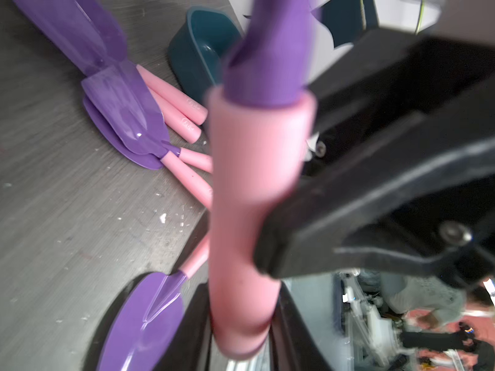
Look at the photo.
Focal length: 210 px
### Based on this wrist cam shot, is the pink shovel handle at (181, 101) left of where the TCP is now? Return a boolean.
True

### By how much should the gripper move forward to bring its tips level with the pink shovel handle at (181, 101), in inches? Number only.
9

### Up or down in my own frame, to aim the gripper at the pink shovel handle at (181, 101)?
up

